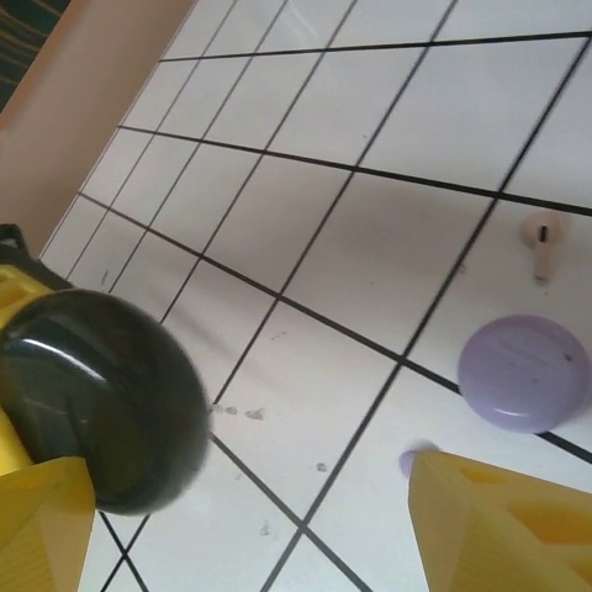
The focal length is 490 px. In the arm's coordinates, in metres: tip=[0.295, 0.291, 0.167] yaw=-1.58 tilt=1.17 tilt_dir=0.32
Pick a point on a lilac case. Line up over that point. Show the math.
Lilac case: pixel (526, 370)
Going straight down, the gripper lands at: (489, 553)
Offset right in the image: about 0.037 m
Offset up in the image: about 0.060 m
Image right, in the arm's axes = (cos(yaw), sin(yaw)) = (cos(-1.58), sin(-1.58)) = (-0.009, -1.000)
Image up, in the arm's axes = (-sin(yaw), cos(yaw)) = (1.000, -0.009)
Move = offset right * image right + offset up * image up = 0.037 * (-0.009, -1.000) + 0.060 * (1.000, -0.009) = (0.060, -0.038) m
Goal = tip + move = (0.295, 0.291) + (0.060, -0.038) = (0.355, 0.253) m
Length of the move = sqrt(0.060^2 + (-0.038)^2) = 0.071 m
Lined up before moving (within 0.02 m)? 0.071 >= 0.02, so no
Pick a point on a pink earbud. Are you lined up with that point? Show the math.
Pink earbud: pixel (542, 241)
Going straight down, the gripper lands at: (489, 553)
Offset right in the image: about 0.061 m
Offset up in the image: about 0.120 m
Image right, in the arm's axes = (cos(yaw), sin(yaw)) = (cos(-1.58), sin(-1.58)) = (-0.009, -1.000)
Image up, in the arm's axes = (-sin(yaw), cos(yaw)) = (1.000, -0.009)
Move = offset right * image right + offset up * image up = 0.061 * (-0.009, -1.000) + 0.120 * (1.000, -0.009) = (0.119, -0.062) m
Goal = tip + move = (0.295, 0.291) + (0.119, -0.062) = (0.414, 0.229) m
Length of the move = sqrt(0.119^2 + (-0.062)^2) = 0.134 m
Lined up (within 0.02 m)? 0.134 >= 0.02, so no
